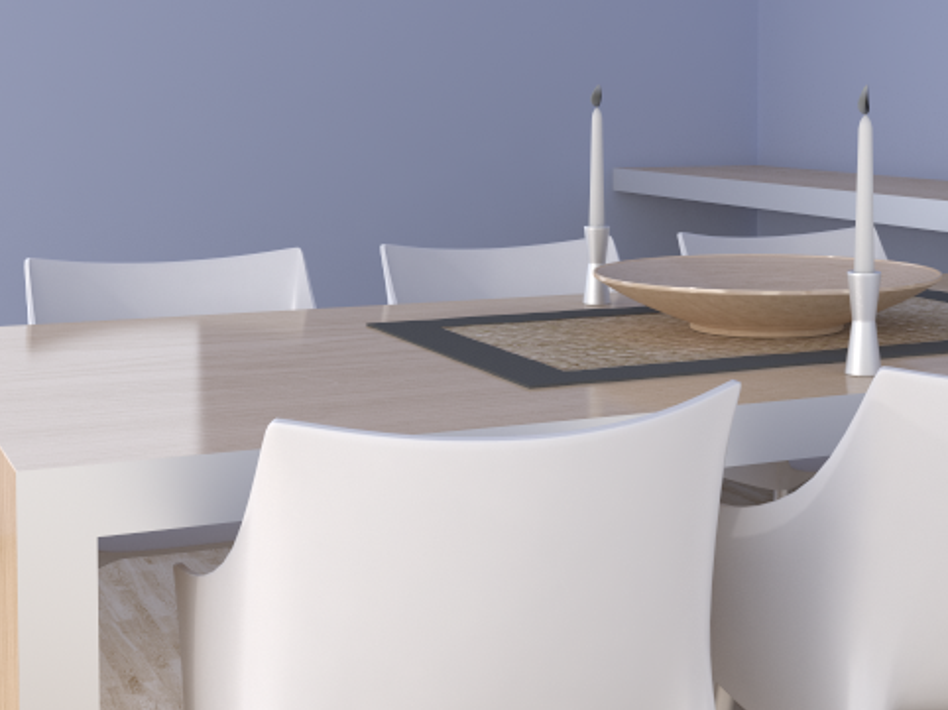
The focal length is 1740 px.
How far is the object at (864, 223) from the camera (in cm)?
209.2
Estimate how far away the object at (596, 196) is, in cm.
276.4
